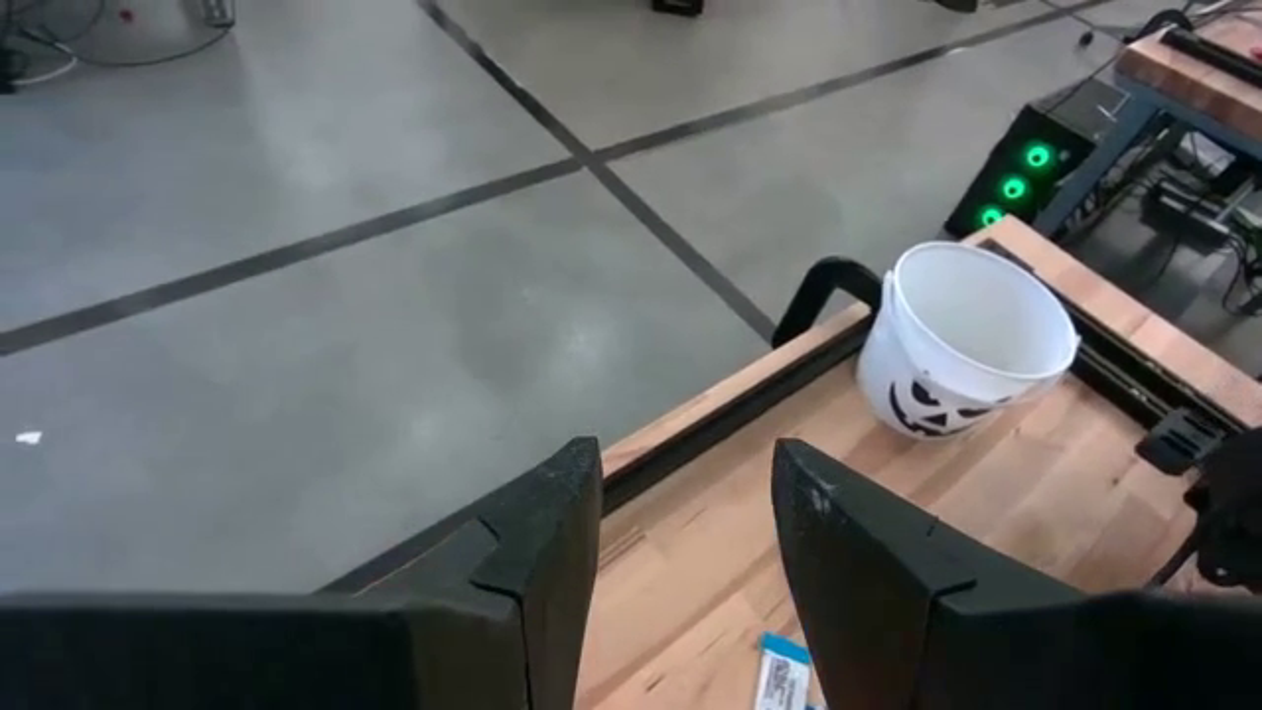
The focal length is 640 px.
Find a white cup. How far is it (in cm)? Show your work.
Position in the image: (1000, 326)
Edge pixels: (940, 437), (999, 257)
Size in the image = √((999 − 940)² + (437 − 257)²) = 189 px
Physical size ≈ 16.4 cm
Distance from the camera = focal length × physical size ÷ size in the image = 640 × 16.4 ÷ 189 = 55.5 cm
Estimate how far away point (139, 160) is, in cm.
185.7
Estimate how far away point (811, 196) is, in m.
2.282
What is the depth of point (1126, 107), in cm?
134.6
